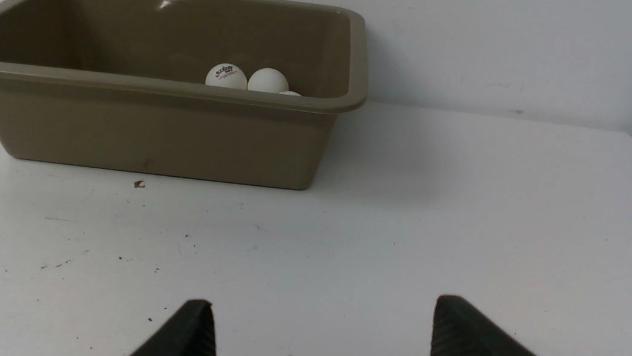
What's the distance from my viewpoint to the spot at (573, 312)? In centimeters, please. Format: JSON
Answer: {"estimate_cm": 35.0}
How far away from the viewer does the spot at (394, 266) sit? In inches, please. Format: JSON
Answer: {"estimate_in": 14.6}
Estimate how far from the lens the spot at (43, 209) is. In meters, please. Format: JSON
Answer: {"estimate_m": 0.381}
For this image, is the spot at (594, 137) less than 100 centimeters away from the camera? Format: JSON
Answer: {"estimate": true}
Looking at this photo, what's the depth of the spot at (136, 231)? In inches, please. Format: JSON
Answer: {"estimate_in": 14.7}
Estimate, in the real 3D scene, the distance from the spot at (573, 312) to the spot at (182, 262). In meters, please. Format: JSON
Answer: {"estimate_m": 0.253}
